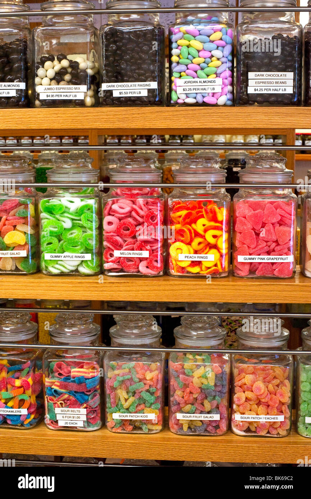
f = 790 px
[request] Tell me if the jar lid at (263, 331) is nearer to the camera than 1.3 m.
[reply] No.
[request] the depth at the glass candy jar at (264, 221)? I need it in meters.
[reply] 1.69 m.
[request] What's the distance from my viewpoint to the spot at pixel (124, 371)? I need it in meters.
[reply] 1.76 m.
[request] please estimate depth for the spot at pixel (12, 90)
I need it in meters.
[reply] 1.70 m.
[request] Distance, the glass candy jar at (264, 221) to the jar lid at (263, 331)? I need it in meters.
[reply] 0.26 m.
